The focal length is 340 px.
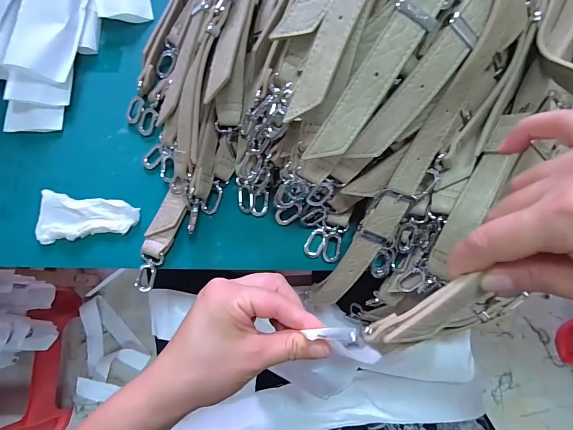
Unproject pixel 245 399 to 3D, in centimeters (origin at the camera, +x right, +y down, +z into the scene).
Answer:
(-4.6, 20.6, 38.6)

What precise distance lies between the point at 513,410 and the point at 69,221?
1191 millimetres

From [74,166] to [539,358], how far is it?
49.30 inches

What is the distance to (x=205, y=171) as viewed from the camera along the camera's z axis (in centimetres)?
32.1

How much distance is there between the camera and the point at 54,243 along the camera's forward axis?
0.334 m

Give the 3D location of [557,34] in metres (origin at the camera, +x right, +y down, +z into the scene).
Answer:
(0.231, -0.154, 0.294)

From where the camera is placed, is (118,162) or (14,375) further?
(14,375)

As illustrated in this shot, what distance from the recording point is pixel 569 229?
0.138 metres

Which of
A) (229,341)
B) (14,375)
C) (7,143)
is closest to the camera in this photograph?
(229,341)

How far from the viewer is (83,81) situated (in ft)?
1.242

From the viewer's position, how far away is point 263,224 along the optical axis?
341mm

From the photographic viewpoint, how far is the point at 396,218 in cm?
29.3

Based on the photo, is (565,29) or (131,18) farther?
(131,18)

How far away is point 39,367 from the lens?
0.857m

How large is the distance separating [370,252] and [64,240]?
0.294m

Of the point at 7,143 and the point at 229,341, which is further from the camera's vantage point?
the point at 7,143

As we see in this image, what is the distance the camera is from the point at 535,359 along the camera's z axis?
3.312 feet

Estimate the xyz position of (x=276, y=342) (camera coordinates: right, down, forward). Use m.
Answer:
(-0.007, 0.084, 0.225)

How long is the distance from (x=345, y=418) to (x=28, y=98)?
464 mm

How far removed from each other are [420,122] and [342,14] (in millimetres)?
95

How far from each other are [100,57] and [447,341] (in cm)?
50.7

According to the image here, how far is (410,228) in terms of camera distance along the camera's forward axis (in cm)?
31.4

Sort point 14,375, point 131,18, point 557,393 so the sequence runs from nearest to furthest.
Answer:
point 131,18 < point 557,393 < point 14,375
